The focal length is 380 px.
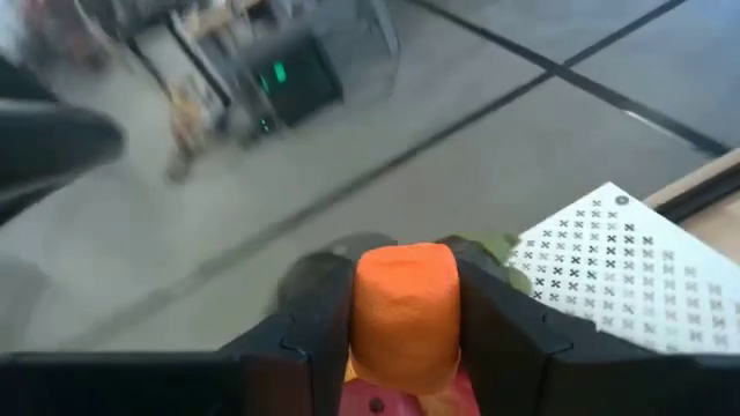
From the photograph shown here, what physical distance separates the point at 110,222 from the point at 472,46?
3076mm

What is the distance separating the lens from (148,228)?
2.691 meters

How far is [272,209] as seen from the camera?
7.324 ft

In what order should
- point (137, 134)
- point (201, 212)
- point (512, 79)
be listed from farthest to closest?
point (137, 134)
point (201, 212)
point (512, 79)

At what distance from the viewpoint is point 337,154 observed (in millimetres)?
2334

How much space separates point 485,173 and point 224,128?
237.3 centimetres

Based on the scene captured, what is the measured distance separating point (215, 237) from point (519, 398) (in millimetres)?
2432

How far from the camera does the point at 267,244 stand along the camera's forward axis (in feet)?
6.700

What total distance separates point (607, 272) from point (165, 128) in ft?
14.037

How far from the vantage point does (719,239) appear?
0.382 meters

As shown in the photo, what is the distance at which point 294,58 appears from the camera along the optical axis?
99.05 inches

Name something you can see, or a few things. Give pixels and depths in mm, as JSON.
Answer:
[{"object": "orange toy fruit", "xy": [404, 311], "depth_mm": 89}]

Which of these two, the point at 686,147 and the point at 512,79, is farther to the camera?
the point at 512,79

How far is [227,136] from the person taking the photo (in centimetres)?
315.3

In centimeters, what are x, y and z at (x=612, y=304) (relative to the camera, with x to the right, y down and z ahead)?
(16.6, 6.4, 25.7)

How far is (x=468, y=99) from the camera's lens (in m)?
2.157

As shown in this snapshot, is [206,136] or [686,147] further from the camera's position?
[206,136]

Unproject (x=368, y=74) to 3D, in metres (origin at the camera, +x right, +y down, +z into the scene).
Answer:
(-0.034, -1.049, 2.862)
